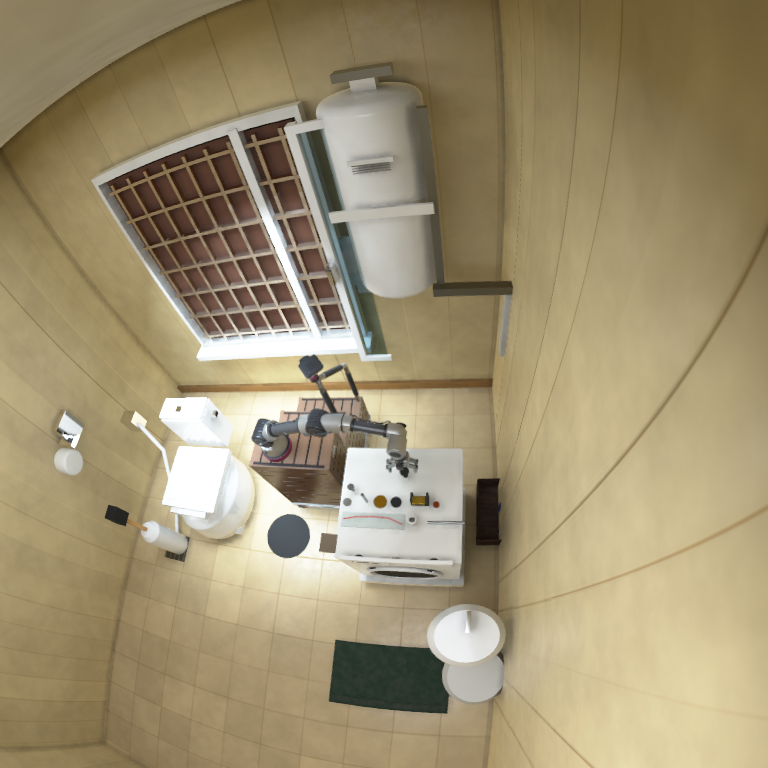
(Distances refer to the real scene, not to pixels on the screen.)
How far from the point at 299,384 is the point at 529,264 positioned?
2.467 metres

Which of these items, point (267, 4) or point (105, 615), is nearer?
point (267, 4)

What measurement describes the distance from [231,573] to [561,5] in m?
3.467

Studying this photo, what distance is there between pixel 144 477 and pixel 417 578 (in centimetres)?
260.8

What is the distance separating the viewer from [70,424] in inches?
89.47

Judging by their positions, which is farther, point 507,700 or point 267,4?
point 507,700

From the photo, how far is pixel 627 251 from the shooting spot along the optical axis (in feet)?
1.772

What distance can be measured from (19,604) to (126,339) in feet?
7.758

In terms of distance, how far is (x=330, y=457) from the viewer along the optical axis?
213.1 cm

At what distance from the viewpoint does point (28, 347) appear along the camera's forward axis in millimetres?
1949

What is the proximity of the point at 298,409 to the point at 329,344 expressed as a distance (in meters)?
0.561

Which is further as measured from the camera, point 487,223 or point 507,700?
point 487,223

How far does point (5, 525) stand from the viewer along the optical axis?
5.352 ft

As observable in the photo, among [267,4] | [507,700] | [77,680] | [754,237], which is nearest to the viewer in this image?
[754,237]

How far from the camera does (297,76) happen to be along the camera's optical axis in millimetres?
1364

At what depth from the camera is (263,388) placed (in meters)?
3.530

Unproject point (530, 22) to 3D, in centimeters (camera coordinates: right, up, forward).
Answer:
(41.9, 103.5, 74.2)

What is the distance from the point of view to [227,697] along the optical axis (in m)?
2.070

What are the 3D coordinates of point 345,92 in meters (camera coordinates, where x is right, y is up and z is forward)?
(-0.155, 1.177, 1.295)

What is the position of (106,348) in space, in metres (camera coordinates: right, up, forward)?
(-2.309, 0.295, 2.730)

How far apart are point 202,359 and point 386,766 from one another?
327.0 centimetres

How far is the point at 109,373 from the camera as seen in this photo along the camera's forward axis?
2.768 metres

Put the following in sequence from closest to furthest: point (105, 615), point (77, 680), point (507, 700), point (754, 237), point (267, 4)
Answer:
1. point (754, 237)
2. point (267, 4)
3. point (507, 700)
4. point (77, 680)
5. point (105, 615)
